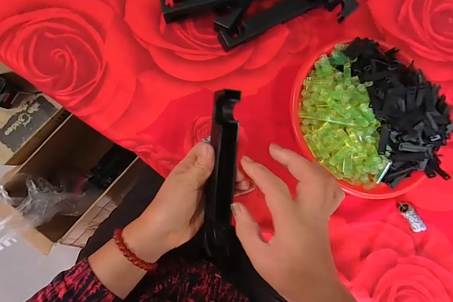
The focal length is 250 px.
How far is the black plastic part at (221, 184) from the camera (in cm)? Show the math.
Edge pixels: (226, 89), (215, 258)
Real size ≈ 20.7 cm
Size in the image = √((226 - 215)² + (258 - 89)²) = 169 px
Distance from the camera = focal length · real size / size in the image = 250 · 20.7 / 169 = 30.6 cm
